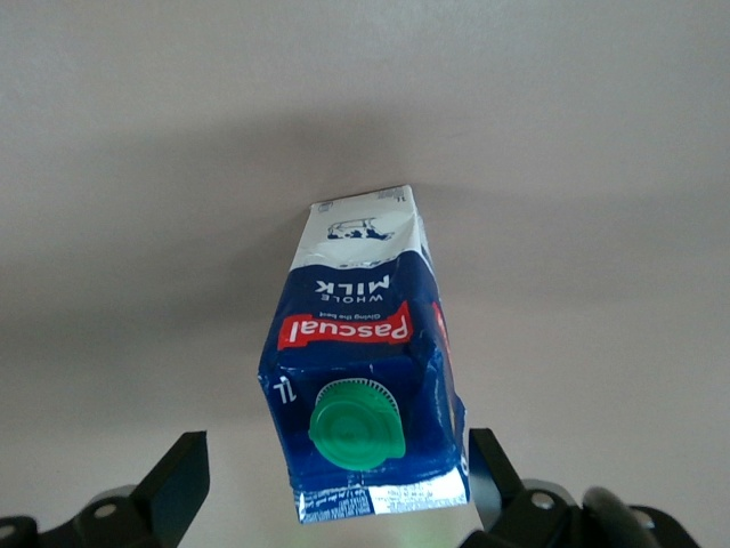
### Depth-wise, the surface at (653, 430) or the surface at (712, 140): which comes first?
The surface at (712, 140)

### please estimate depth for the surface at (19, 80)
Give it in centimetres. Round it.
About 29 cm

### 10 cm — is the surface at (426, 19) closer than that to the camera?
No

### What's the distance from my viewpoint to the surface at (390, 480)? Give it in centimetres. Round it.
About 16 cm

### Where along the depth axis is the surface at (708, 182), counting from the camera? Give it in centimetres. Round it.
About 32 cm

### In this picture, how far from the camera is the surface at (114, 445)? Give it in centimetres. Round it.
About 43 cm

### Estimate the true distance between the surface at (712, 140) and the surface at (390, 480). Give it in centimetres. Round it.
About 32 cm

